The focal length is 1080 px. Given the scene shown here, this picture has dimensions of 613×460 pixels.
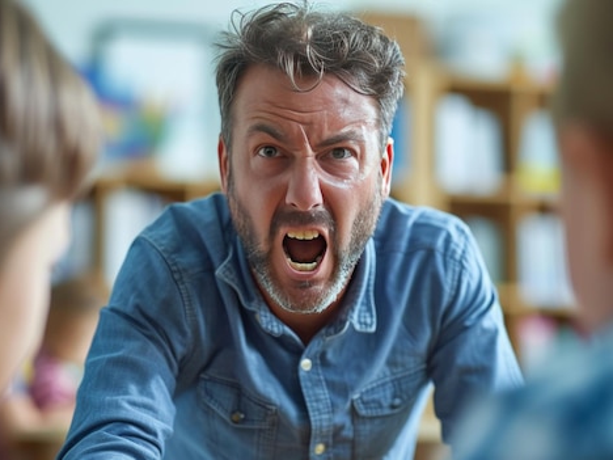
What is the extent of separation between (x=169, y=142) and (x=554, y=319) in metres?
1.79

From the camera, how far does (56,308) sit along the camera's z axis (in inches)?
141

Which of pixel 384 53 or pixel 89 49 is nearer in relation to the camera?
pixel 384 53

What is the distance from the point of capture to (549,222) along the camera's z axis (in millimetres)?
4713

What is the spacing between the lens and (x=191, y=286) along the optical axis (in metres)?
1.51

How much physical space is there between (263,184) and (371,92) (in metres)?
0.19

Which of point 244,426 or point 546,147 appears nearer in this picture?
point 244,426

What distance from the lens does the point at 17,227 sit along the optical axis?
0.78 metres

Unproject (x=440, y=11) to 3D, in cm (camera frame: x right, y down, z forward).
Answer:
(60, -97, 483)

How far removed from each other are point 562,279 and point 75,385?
2162 millimetres

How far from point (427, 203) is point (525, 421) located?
12.4 ft

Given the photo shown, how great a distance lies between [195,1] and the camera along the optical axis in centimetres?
472

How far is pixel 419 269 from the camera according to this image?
1601 millimetres

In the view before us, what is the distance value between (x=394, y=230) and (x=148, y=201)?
2.88 metres

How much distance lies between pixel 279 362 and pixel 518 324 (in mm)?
3047

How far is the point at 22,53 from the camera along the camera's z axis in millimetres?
785

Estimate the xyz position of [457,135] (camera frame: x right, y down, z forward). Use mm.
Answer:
(638, -398, 4586)

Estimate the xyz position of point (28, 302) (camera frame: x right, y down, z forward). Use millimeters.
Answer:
(-209, 54, 806)

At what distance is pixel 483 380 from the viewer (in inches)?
59.9

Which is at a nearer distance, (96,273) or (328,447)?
(328,447)

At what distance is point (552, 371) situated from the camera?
658mm
